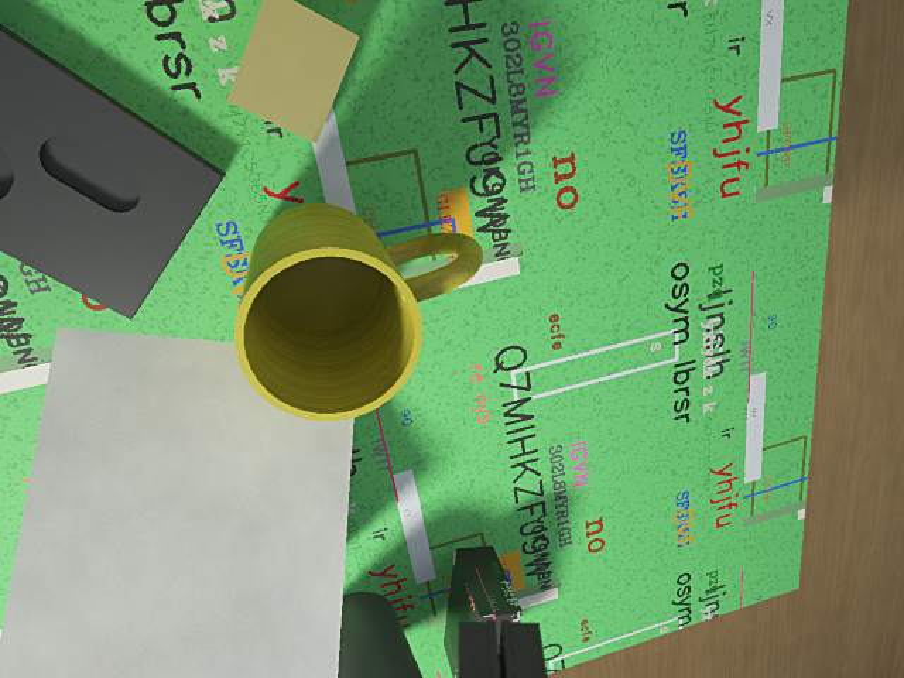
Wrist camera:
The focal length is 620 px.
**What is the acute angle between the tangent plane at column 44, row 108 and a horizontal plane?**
0°.

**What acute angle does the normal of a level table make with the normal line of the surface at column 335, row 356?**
90°.

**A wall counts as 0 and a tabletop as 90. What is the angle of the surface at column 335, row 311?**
90°.

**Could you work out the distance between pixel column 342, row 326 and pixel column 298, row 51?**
12.6 centimetres.

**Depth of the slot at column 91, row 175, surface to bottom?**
0.5 centimetres.

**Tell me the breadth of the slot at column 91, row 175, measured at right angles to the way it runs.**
1.8 centimetres.

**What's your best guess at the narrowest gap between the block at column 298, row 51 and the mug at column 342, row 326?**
2.8 centimetres.

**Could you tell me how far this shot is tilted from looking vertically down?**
25°.

